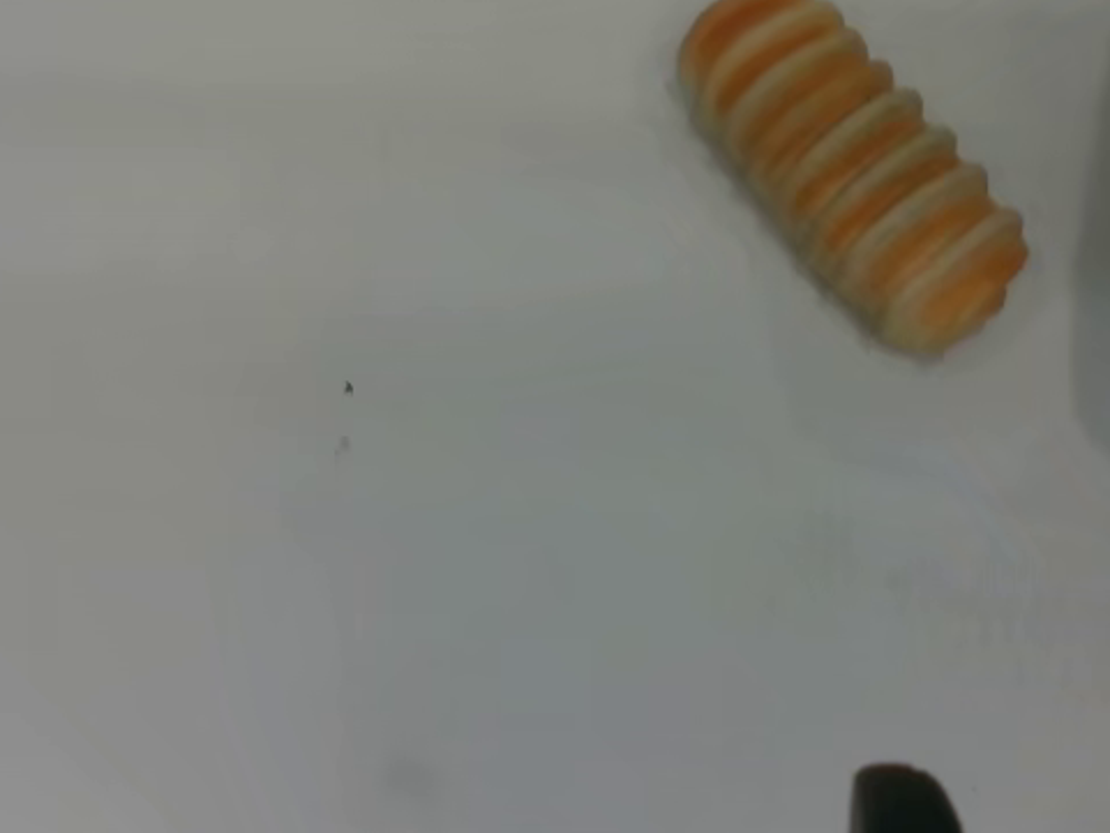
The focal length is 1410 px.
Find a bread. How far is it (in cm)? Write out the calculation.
Position in the image: (855, 164)
Edges: (775, 227), (920, 99)
Size in the image = √((920 − 775)² + (227 − 99)²) = 193 px
True size ≈ 6.4 cm
Depth = focal length × true size / size in the image = 1410 × 6.4 / 193 = 46.8 cm
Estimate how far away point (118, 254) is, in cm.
48.3
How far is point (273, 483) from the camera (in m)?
0.462
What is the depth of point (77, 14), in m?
0.510
